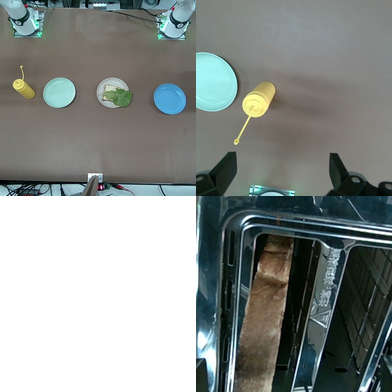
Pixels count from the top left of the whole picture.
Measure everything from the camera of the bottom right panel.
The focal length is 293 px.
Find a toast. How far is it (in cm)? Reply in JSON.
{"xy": [263, 325], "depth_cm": 13.8}
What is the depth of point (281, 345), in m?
0.21
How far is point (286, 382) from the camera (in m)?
0.21
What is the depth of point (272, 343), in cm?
13.8
